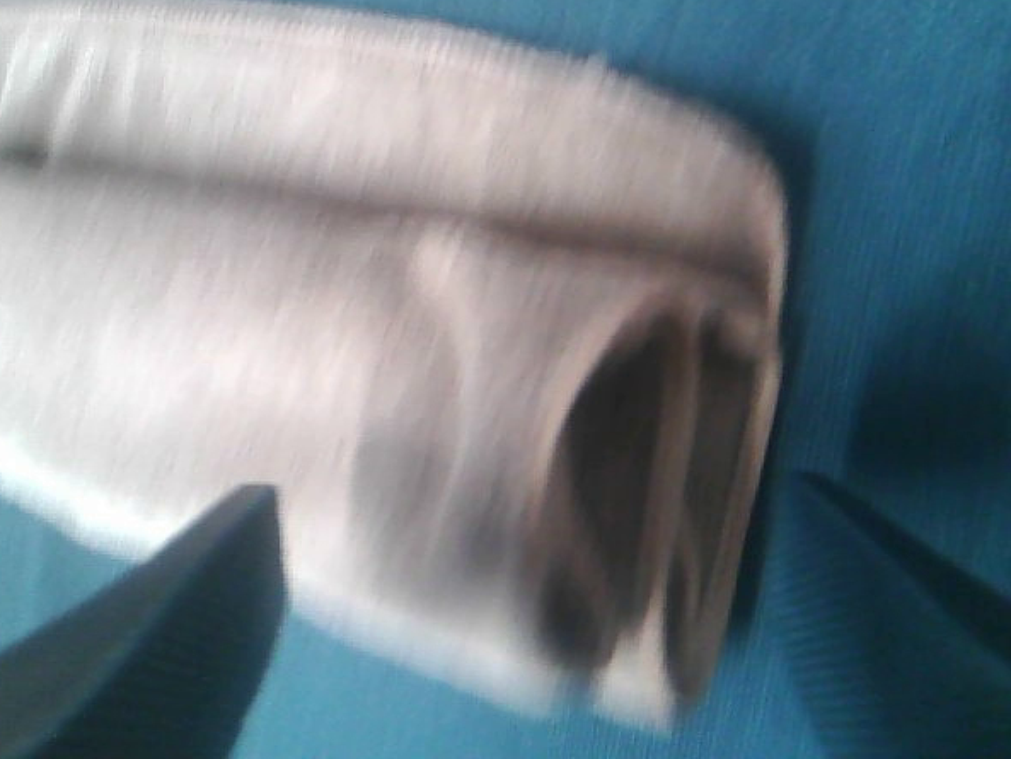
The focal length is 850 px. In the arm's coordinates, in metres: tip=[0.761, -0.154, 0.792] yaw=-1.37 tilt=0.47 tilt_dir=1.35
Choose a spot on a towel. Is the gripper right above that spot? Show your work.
Towel: at (403, 369)
Where the gripper would land: (521, 542)
Gap right in the picture: about -0.021 m
Gap up in the picture: about 0.023 m
Picture right, in the arm's axes = (cos(yaw), sin(yaw)) = (cos(-1.37), sin(-1.37)) = (0.199, -0.980)
Picture up, in the arm's axes = (-sin(yaw), cos(yaw)) = (0.980, 0.199)
Move = gap right * picture right + gap up * picture up = -0.021 * (0.199, -0.980) + 0.023 * (0.980, 0.199) = (0.018, 0.025) m
Goal = tip + move = (0.761, -0.154) + (0.018, 0.025) = (0.779, -0.129) m
Distance to move = sqrt(0.018^2 + 0.025^2) = 0.031 m
Lined up (within 0.02 m)? 0.031 >= 0.02, so no
